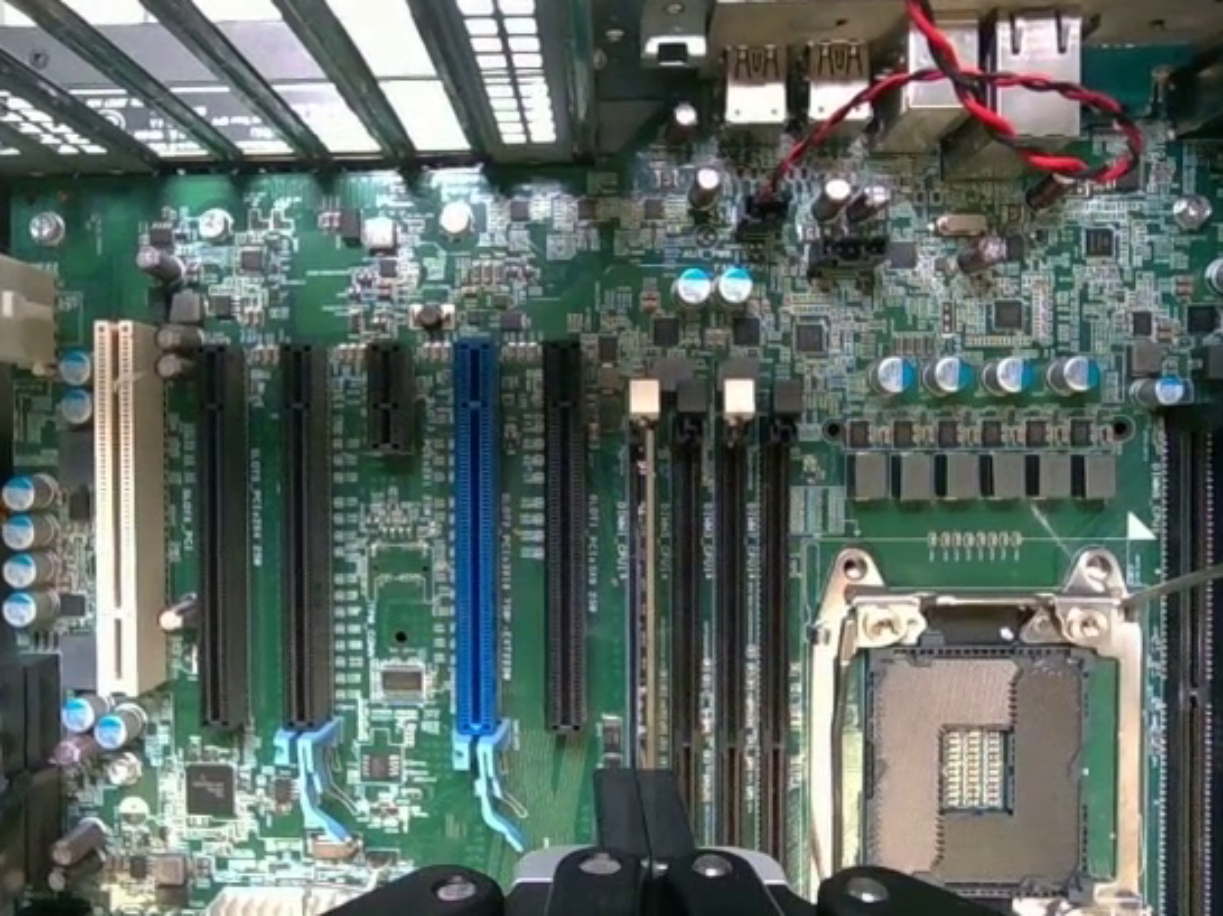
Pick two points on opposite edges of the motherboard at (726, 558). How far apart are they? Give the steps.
Actual size ~ 27.3 cm
Edges: (9, 576), (1169, 547)
Size in the image = sqrt((1169 - 9)**2 + (576 - 547)**2) = 1160 px
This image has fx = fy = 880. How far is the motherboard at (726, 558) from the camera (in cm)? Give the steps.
Depth = focal length * actual size / size in the image = 880 * 27.3 / 1160 = 20.7 cm
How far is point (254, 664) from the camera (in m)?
0.212
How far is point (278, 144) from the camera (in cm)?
19.9
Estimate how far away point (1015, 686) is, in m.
0.205
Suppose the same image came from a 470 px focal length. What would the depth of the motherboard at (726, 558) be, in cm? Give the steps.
Depth = focal length * actual size / size in the image = 470 * 27.3 / 1160 = 11.1 cm
